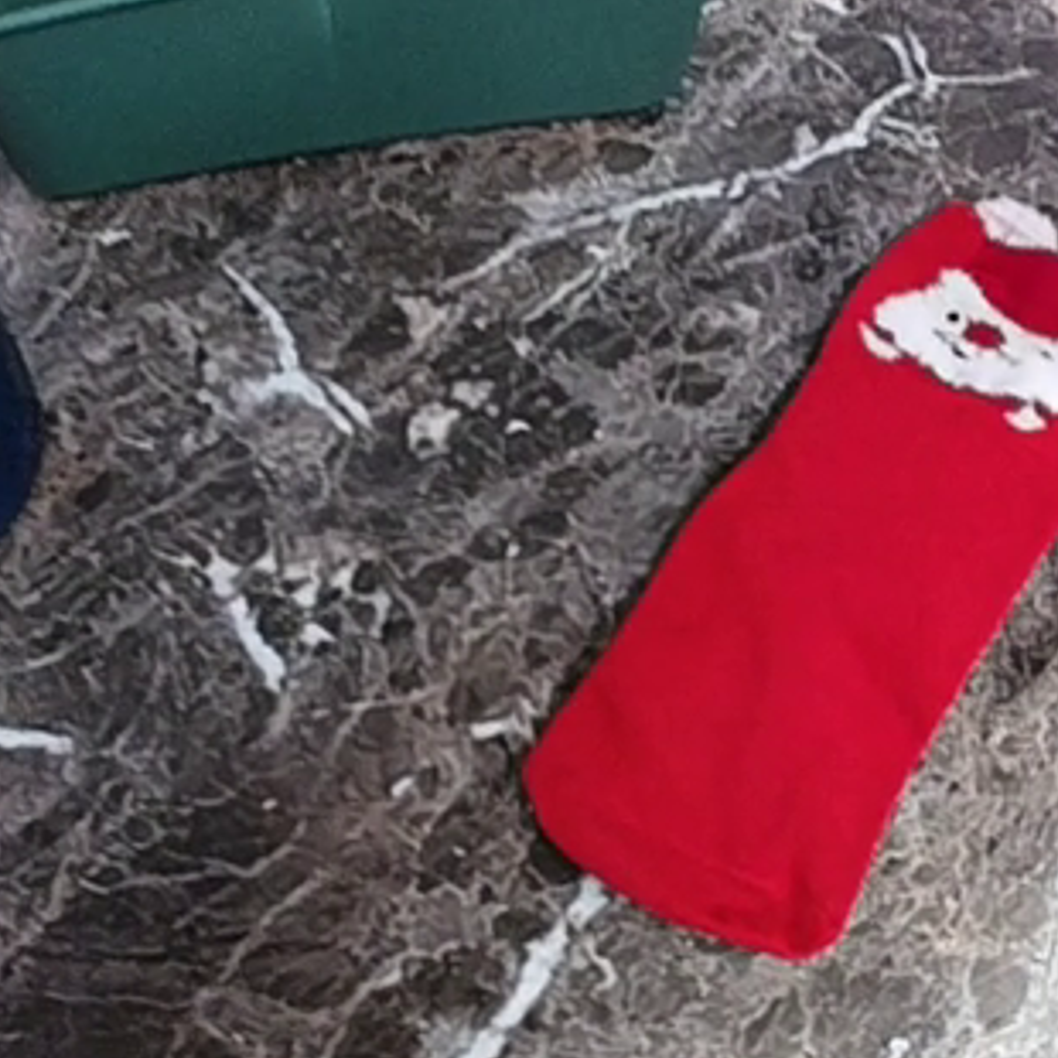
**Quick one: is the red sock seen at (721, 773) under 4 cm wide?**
Nope

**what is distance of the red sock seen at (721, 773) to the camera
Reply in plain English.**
The camera is 26.2 cm from the red sock seen at (721, 773).

